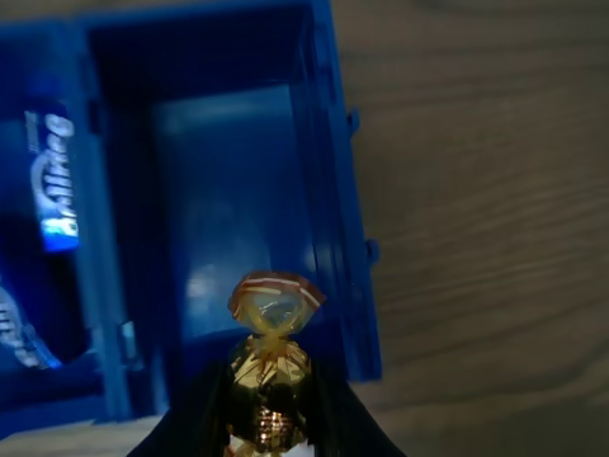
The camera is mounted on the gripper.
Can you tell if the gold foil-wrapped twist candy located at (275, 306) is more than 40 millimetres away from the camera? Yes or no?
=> Yes
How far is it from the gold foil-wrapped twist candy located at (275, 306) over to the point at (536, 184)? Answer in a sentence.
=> A straight line from the gold foil-wrapped twist candy located at (275, 306) to the point at (536, 184) would be 229 millimetres long.
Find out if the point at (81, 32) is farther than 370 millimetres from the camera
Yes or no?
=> No
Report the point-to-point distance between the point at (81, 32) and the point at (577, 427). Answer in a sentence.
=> The segment joining the point at (81, 32) and the point at (577, 427) has a length of 331 millimetres.
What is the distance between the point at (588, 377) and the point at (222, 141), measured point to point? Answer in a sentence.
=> The distance separating the point at (588, 377) and the point at (222, 141) is roughly 259 millimetres.
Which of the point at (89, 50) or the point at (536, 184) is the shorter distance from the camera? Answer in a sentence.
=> Of the point at (89, 50) and the point at (536, 184), the one in front from the camera's view is the point at (89, 50).
